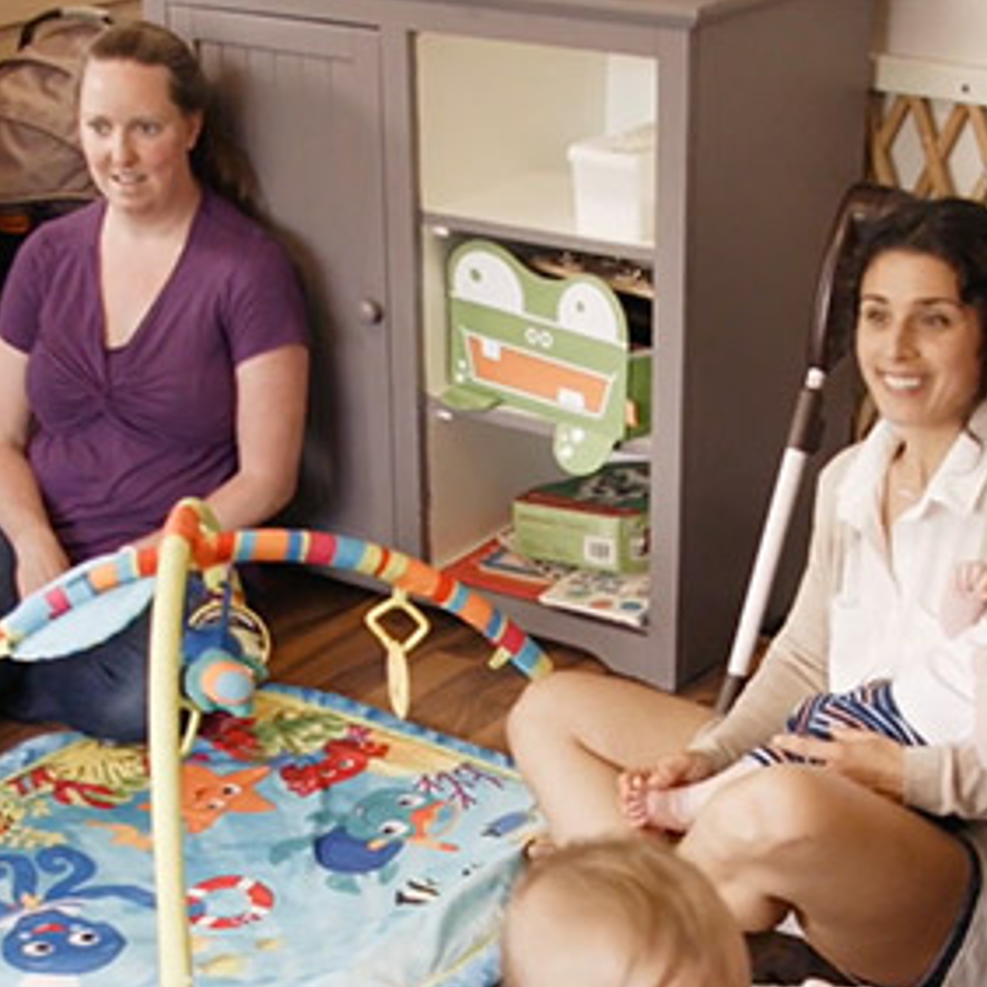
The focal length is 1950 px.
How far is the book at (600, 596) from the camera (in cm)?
318.4
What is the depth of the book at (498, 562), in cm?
326.6
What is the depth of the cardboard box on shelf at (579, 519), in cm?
323.0
